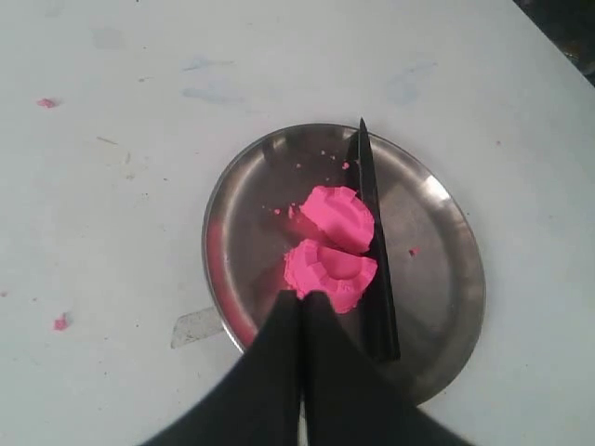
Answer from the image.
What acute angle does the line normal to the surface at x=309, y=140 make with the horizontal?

About 62 deg.

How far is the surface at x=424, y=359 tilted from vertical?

About 82 deg.

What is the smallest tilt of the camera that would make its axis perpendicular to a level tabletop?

About 31 deg.

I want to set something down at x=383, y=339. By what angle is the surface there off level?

About 2 deg.

